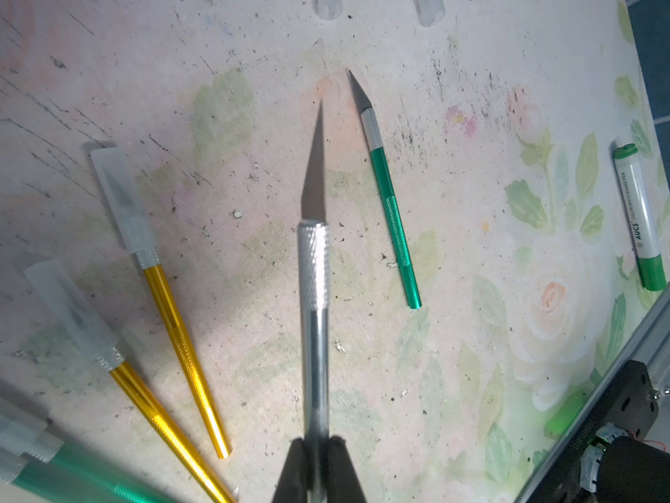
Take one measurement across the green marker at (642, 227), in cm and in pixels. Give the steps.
Actual span ≈ 13.6 cm
Edge pixels: (624, 145), (657, 291)
Apparent span = √((657 - 624)² + (291 - 145)²) = 150 px
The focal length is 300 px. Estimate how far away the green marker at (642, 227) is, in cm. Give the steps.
Distance = focal length · actual span / apparent span = 300 · 13.6 / 150 = 27.2 cm
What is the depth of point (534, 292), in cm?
23.5
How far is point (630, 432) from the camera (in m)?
0.276
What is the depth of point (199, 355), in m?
0.144
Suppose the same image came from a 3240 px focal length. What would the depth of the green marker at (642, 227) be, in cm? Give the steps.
Distance = focal length · actual span / apparent span = 3240 · 13.6 / 150 = 293.8 cm
